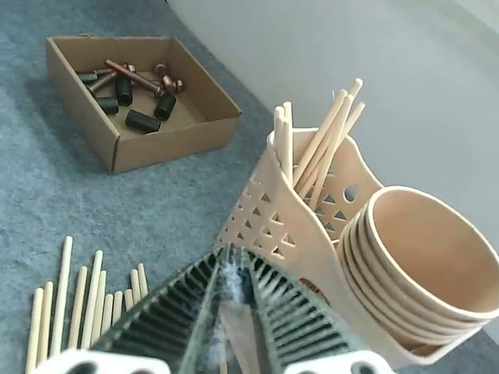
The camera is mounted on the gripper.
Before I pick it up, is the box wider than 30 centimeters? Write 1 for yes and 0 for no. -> 0
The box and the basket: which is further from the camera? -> the box
